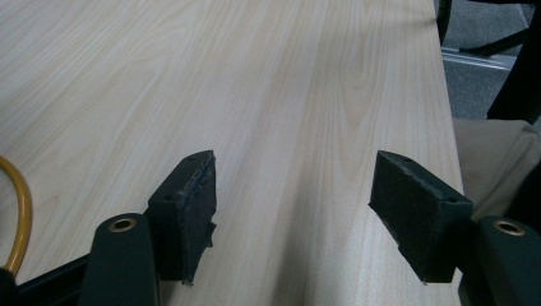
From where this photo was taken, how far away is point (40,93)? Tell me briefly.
Measured from the camera, point (40,93) is 21.0 cm away.
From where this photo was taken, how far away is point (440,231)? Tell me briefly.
Measured from the camera, point (440,231) is 7.1 cm away.
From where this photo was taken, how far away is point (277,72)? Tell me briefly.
Measured from the camera, point (277,72) is 22.5 cm away.
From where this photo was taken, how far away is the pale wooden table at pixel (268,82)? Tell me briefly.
Measured from the camera, the pale wooden table at pixel (268,82) is 21.9 cm away.
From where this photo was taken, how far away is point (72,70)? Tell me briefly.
Measured from the camera, point (72,70) is 22.4 cm away.
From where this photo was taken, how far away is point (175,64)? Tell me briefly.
Measured from the camera, point (175,64) is 22.9 cm away.
